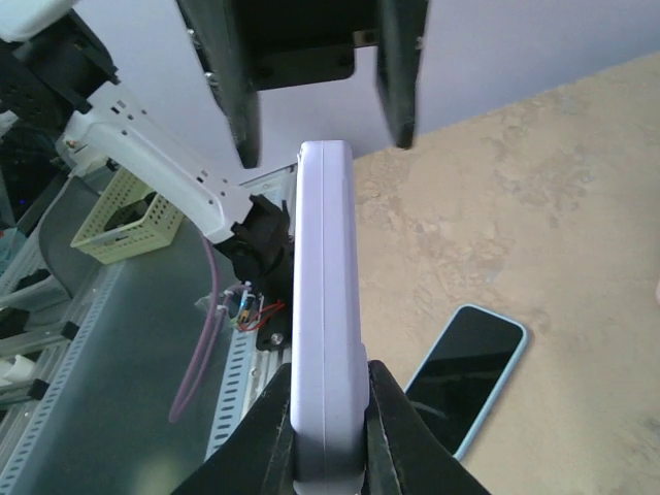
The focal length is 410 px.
Between point column 120, row 27 and point column 111, row 92, the one closer to the camera is point column 111, row 92.
Along the camera's viewing axis, point column 586, row 85 is 60 cm out.
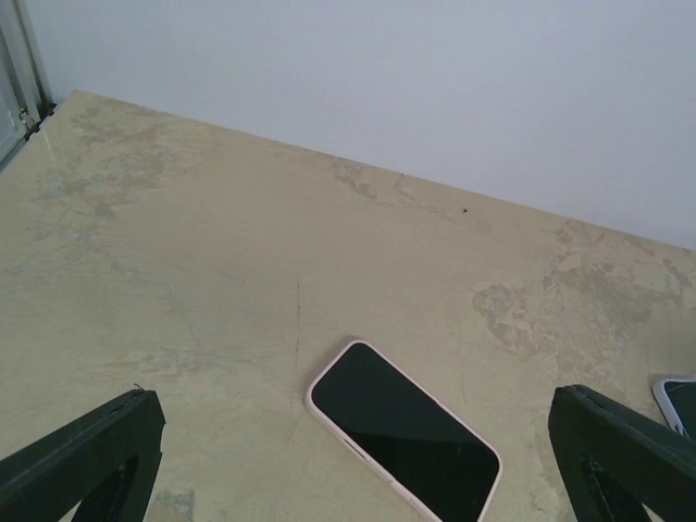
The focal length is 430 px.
Between point column 658, row 136 and point column 37, row 450, the one closer to the camera is point column 37, row 450.
Along the camera's viewing axis, point column 609, row 372 is 42 cm out.
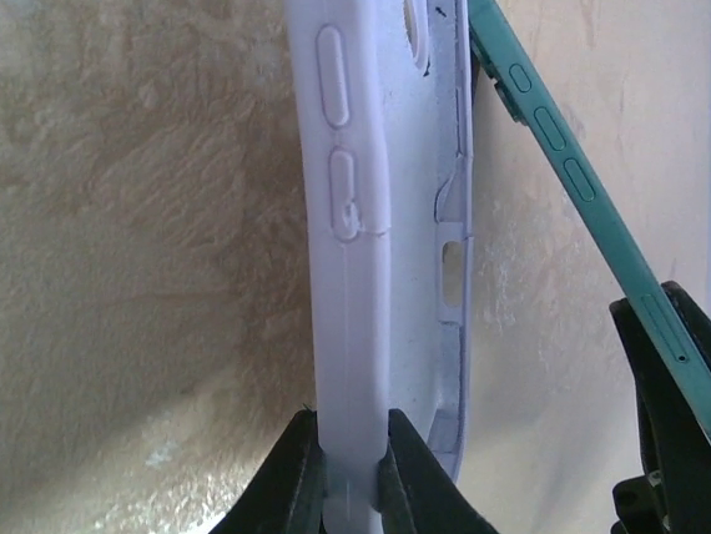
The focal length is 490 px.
Between point column 558, row 332 and point column 155, row 301, the one closer to the camera is point column 155, row 301.
Along the camera's viewing axis, point column 267, row 120 is 11 cm out.
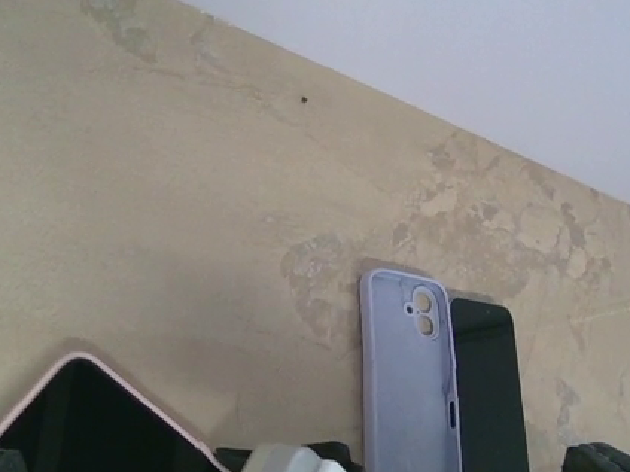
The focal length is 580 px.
Between point column 52, row 167 and point column 383, row 361, the one closer to the camera is point column 52, row 167.
Along the camera's viewing axis, point column 279, row 201 is 40 cm out.
